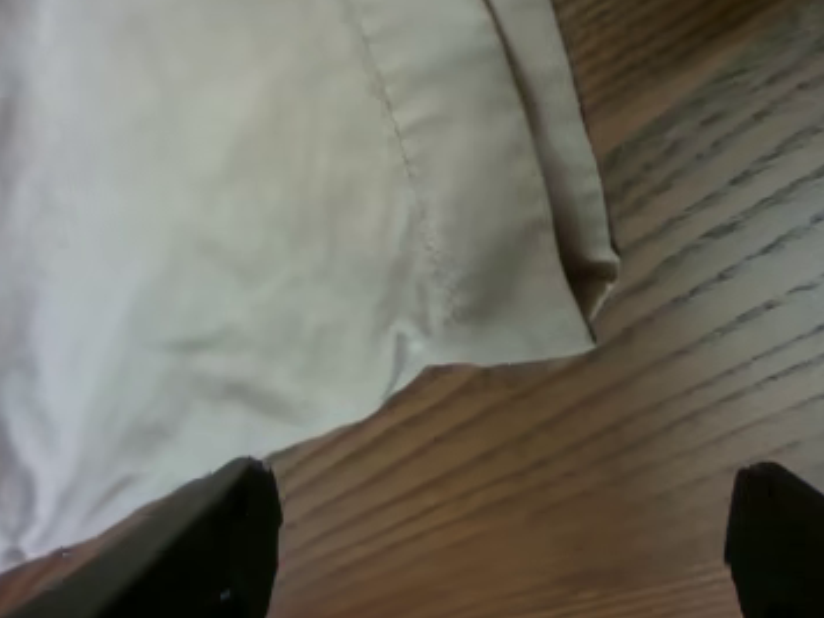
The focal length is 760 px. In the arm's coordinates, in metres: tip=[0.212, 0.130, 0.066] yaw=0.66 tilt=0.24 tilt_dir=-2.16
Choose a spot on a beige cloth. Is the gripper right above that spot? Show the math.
Beige cloth: pixel (186, 189)
Where the gripper would land: (582, 222)
Gap right in the image ≈ -0.096 m
Gap up in the image ≈ -0.004 m
Image right, in the arm's axes = (cos(yaw), sin(yaw)) = (cos(0.66), sin(0.66)) = (0.790, 0.613)
Image up, in the arm's axes = (-sin(yaw), cos(yaw)) = (-0.613, 0.790)
Move = gap right · image right + gap up · image up = -0.096 · (0.790, 0.613) + (-0.004) · (-0.613, 0.790) = (-0.073, -0.062) m
New position = tip + move = (0.212, 0.130) + (-0.073, -0.062) = (0.139, 0.068) m
Distance to move = √((-0.073)² + (-0.062)²) = 0.096 m
Lined up (within 0.02 m)? 0.096 ≥ 0.02, so no
